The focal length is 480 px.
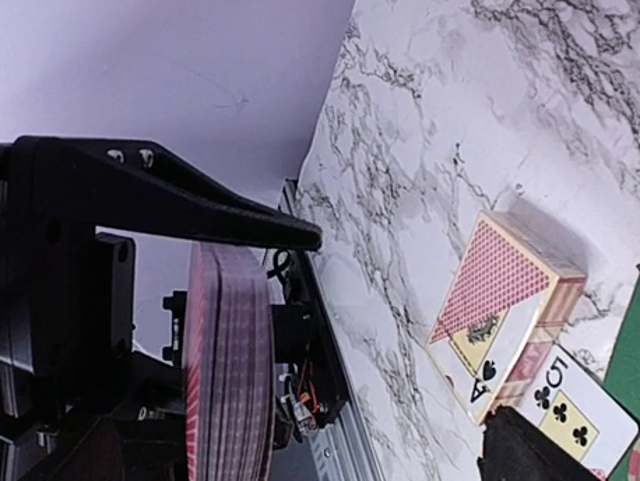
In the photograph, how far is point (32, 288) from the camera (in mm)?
117

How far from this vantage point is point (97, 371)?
0.536 feet

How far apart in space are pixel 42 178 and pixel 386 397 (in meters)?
0.304

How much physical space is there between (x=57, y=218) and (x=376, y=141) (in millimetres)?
315

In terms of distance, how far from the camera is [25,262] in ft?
0.376

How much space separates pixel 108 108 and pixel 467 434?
1.635 ft

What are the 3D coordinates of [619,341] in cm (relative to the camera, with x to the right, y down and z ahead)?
(12.3, 4.4, 17.0)

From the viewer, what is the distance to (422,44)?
32.8cm

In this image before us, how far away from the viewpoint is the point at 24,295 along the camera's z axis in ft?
0.381

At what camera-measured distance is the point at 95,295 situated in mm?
160

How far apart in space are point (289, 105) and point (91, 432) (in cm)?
52.0

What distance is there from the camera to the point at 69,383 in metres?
0.146

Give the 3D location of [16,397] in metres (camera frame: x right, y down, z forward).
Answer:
(-0.098, 0.053, 0.130)

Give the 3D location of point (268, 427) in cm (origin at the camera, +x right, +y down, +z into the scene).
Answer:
(-1.1, 4.3, 10.5)

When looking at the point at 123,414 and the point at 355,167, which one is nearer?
the point at 123,414

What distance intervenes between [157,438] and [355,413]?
11.44 inches

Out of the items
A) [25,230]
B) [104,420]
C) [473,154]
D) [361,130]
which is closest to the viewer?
[104,420]

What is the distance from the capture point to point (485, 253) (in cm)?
23.2

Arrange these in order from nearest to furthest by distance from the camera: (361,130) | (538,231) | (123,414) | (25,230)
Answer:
1. (25,230)
2. (123,414)
3. (538,231)
4. (361,130)

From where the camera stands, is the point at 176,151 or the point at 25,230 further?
the point at 176,151

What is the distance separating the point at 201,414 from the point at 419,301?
0.241 metres

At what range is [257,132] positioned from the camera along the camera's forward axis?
580 mm
